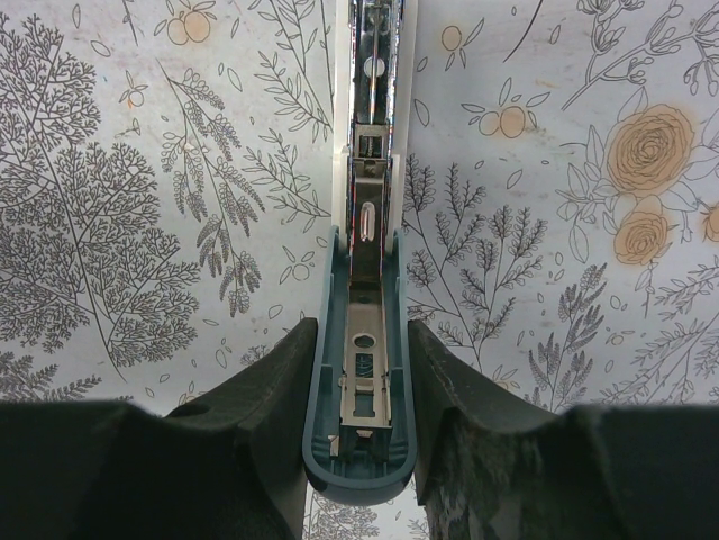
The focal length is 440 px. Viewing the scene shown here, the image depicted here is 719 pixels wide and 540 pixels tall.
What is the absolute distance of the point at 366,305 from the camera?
0.147 m

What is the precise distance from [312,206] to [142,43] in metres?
0.089

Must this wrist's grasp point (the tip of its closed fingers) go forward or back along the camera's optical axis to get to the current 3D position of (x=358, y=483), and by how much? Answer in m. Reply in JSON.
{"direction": "back", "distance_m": 0.050}

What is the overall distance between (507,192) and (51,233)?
0.202 metres

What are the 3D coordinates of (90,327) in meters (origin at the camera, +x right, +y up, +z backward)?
(-0.131, -0.025, -0.210)

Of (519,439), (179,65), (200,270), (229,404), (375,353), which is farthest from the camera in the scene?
(200,270)

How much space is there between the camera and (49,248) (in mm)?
194

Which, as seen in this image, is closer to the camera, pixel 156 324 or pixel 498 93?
pixel 498 93

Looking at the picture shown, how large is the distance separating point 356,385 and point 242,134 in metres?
0.117

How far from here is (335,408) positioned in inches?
4.44

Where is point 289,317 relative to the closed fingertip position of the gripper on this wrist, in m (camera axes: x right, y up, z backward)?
(-0.035, -0.002, -0.065)

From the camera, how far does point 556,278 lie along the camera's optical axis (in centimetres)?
21.5

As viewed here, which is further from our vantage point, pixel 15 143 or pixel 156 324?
pixel 156 324

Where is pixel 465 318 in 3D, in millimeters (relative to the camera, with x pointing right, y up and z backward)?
(51, -22, -221)

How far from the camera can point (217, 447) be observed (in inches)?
1.98

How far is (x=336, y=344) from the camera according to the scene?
131 mm

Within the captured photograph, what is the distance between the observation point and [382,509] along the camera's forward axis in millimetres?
269

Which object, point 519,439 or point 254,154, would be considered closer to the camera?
point 519,439

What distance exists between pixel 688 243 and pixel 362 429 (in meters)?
0.197

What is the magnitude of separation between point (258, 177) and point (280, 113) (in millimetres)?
28

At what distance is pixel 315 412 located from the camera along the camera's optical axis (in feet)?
0.361

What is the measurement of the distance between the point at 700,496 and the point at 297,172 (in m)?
0.176

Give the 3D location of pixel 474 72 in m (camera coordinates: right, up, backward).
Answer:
(0.045, 0.081, -0.176)

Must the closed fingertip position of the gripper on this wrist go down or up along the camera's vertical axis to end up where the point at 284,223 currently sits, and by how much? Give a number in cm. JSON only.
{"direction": "up", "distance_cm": 4.2}

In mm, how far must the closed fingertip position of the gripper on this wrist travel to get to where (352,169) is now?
57

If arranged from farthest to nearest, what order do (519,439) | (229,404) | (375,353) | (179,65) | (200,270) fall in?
(200,270), (179,65), (375,353), (229,404), (519,439)

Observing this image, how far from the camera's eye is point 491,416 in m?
0.069
